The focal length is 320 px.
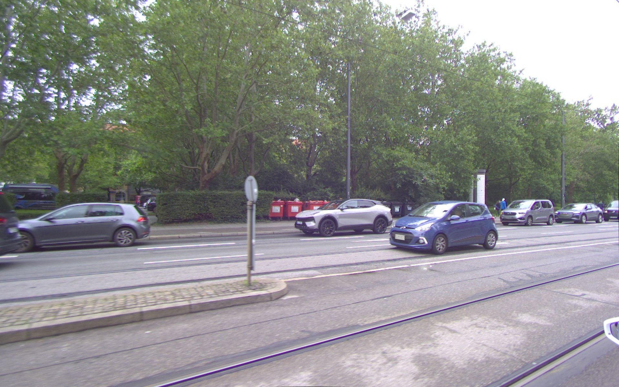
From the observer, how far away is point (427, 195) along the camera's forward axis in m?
28.0

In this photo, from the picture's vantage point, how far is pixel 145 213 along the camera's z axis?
1087 centimetres

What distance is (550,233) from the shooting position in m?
13.9

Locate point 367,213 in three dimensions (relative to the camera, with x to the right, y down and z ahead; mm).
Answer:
(2626, 795, 15049)

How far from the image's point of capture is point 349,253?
8427 millimetres

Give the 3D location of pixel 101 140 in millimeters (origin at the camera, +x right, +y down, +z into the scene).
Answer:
(-9401, -2392, 14170)

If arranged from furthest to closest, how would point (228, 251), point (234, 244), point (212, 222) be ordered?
point (212, 222)
point (234, 244)
point (228, 251)

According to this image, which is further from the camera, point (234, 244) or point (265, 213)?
point (265, 213)

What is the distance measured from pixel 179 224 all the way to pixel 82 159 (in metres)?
20.3

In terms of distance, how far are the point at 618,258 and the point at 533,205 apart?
15.8m

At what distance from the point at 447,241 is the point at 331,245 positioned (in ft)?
11.4

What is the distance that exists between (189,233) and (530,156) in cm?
4372

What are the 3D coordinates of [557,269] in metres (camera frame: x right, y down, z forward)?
(5.20, 1.50, 6.71)

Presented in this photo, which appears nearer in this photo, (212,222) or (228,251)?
(228,251)

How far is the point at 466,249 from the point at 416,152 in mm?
21867

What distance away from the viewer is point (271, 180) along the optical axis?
87.3ft

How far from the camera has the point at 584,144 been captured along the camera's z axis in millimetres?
52092

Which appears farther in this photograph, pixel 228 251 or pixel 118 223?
pixel 118 223

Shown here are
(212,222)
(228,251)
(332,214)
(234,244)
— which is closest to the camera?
(228,251)

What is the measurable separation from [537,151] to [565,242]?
100 feet

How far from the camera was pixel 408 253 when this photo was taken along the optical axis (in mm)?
8744

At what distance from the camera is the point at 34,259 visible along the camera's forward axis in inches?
298

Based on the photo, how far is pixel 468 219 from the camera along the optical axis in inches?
378
